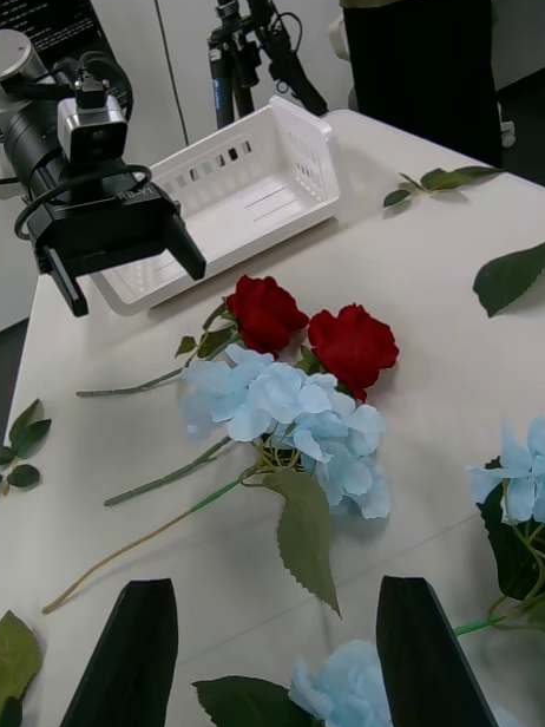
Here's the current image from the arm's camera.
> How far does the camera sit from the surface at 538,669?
From the viewpoint of this photo, the surface at 538,669 is 25.1 centimeters away.
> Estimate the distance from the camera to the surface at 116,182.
Looking through the camera, the surface at 116,182 is about 36.0 centimeters away.
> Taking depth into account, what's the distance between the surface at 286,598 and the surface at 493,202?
distance from the surface at 286,598 to the surface at 493,202 is roughly 49.9 centimeters
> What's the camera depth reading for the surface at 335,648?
The photo places the surface at 335,648 at a depth of 29.2 centimeters.
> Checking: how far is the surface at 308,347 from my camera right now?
The estimated depth of the surface at 308,347 from the camera is 49.6 centimeters.
